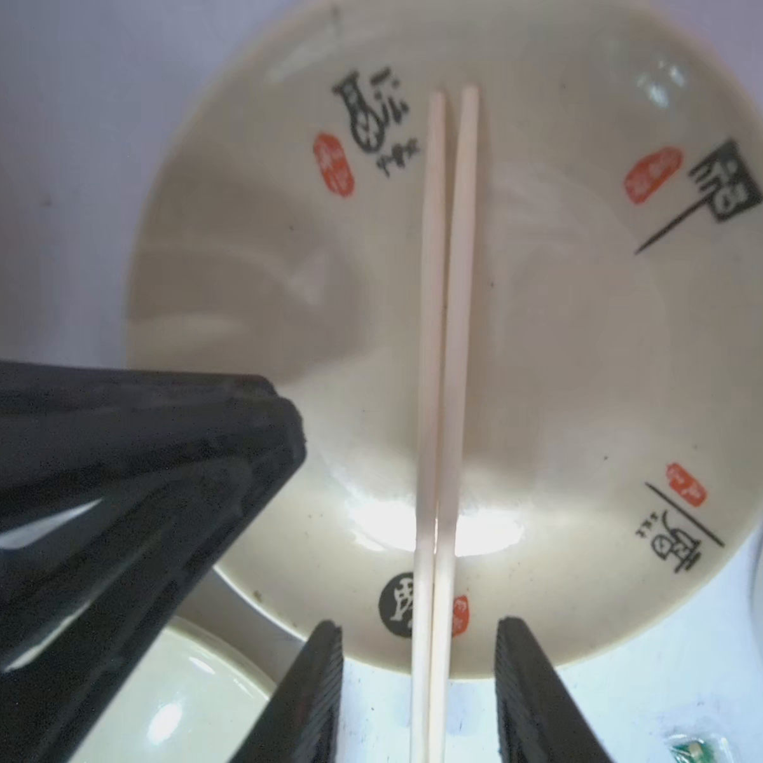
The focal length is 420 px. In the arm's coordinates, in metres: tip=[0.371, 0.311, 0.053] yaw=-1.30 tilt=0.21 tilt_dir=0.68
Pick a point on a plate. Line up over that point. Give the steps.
Plate: pixel (680, 363)
Spot straight below the gripper: (407, 589)
Offset right in the image ≈ 0.063 m
Offset up in the image ≈ 0.056 m
Image right, in the arm's axes = (cos(yaw), sin(yaw)) = (cos(-1.30), sin(-1.30)) = (0.267, -0.964)
Image up, in the arm's axes = (-sin(yaw), cos(yaw)) = (0.964, 0.267)
Move = offset right · image right + offset up · image up = 0.063 · (0.267, -0.964) + 0.056 · (0.964, 0.267) = (0.071, -0.046) m
Target = tip + move = (0.371, 0.311) + (0.071, -0.046) = (0.442, 0.265) m
Length of the move = √(0.071² + (-0.046)²) = 0.085 m
Lined up already (within 0.02 m)? 0.085 ≥ 0.02, so no
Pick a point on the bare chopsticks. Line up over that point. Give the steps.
Bare chopsticks: pixel (436, 297)
Spot straight below the gripper: (407, 589)
Offset right in the image ≈ 0.006 m
Offset up in the image ≈ 0.069 m
Image right, in the arm's axes = (cos(yaw), sin(yaw)) = (cos(-1.30), sin(-1.30)) = (0.267, -0.964)
Image up, in the arm's axes = (-sin(yaw), cos(yaw)) = (0.964, 0.267)
Move = offset right · image right + offset up · image up = 0.006 · (0.267, -0.964) + 0.069 · (0.964, 0.267) = (0.068, 0.013) m
Target = tip + move = (0.371, 0.311) + (0.068, 0.013) = (0.439, 0.324) m
Length of the move = √(0.068² + 0.013²) = 0.069 m
Lined up already (within 0.02 m)? 0.069 ≥ 0.02, so no
